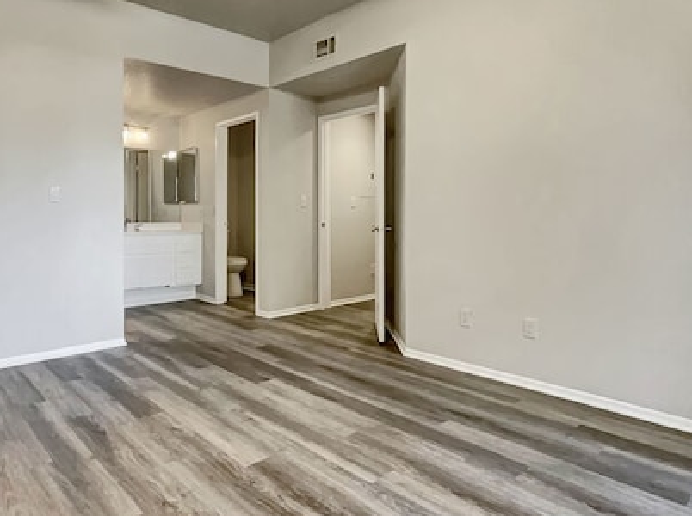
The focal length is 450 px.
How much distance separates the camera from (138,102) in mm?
4743

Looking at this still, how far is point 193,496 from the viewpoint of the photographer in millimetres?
1536

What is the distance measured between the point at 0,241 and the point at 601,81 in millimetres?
3694

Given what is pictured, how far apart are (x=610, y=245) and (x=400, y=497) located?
5.83ft

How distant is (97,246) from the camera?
3163mm

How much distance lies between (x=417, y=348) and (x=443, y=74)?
1.91m

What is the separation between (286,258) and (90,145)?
2163mm

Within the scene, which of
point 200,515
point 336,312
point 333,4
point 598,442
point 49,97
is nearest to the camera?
point 200,515

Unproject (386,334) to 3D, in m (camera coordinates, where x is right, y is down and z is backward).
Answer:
(0.31, 0.67, -4.08)

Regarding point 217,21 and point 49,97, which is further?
point 217,21

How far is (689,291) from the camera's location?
8.05ft

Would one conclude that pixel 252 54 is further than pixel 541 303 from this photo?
Yes

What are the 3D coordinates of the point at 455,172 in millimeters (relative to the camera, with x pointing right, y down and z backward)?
(689, -567, -3182)

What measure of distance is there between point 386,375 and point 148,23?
3.24 metres

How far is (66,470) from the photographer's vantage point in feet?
5.29

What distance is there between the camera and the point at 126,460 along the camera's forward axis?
5.66 feet

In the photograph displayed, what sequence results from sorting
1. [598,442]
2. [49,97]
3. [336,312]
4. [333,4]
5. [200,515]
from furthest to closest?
[336,312]
[333,4]
[49,97]
[598,442]
[200,515]

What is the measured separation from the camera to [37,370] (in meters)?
2.66

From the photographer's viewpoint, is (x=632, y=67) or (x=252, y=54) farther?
(x=252, y=54)

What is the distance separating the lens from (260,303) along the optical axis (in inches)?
179

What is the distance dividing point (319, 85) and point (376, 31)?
3.24ft

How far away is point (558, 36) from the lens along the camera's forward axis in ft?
9.04

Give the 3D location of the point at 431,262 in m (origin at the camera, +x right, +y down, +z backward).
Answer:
(0.56, 0.03, -3.33)
